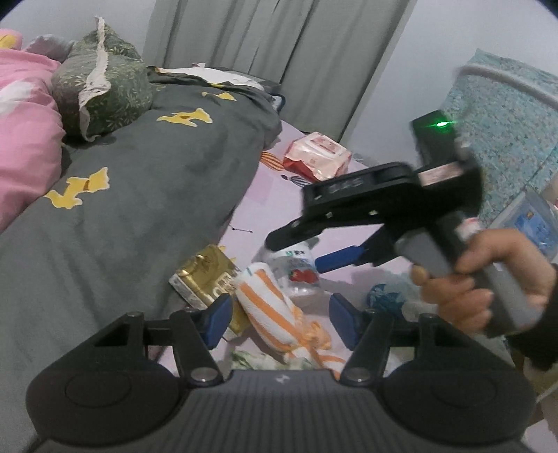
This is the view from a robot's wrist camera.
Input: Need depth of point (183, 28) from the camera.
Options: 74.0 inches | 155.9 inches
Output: 74.0 inches
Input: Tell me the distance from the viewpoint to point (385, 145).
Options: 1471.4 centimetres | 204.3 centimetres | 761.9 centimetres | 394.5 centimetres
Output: 204.3 centimetres
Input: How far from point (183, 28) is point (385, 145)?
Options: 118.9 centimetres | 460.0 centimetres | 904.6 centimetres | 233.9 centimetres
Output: 233.9 centimetres
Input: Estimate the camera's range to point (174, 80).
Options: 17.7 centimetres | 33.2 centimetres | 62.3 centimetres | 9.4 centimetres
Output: 62.3 centimetres
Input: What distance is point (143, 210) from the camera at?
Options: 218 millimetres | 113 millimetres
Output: 218 millimetres
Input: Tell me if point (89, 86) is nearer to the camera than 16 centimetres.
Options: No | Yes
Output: No
